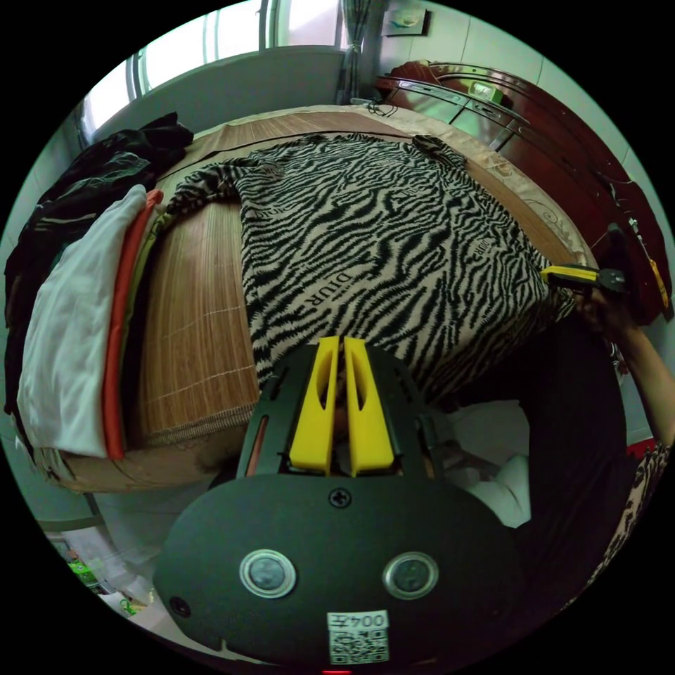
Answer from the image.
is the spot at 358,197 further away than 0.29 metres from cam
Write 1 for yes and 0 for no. 1
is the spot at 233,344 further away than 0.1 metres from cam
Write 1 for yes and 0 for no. 1
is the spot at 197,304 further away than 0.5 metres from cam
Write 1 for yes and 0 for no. 0
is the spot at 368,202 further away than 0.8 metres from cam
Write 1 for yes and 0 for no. 0
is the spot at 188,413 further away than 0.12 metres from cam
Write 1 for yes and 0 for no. 1
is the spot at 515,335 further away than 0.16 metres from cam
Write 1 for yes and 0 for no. 1
